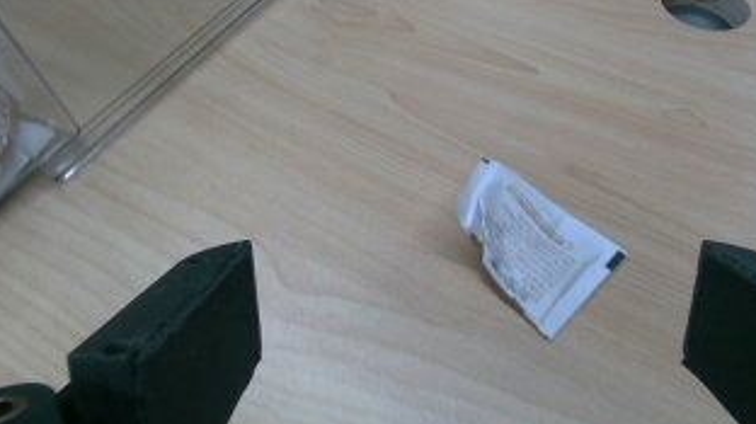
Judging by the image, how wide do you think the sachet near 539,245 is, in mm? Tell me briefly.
The breadth of the sachet near 539,245 is about 36 millimetres.
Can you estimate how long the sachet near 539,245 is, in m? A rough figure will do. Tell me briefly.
Measured along its longest side, the sachet near 539,245 is about 0.06 metres.
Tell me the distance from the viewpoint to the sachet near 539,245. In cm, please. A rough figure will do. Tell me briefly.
The range from the camera to the sachet near 539,245 is 19 centimetres.
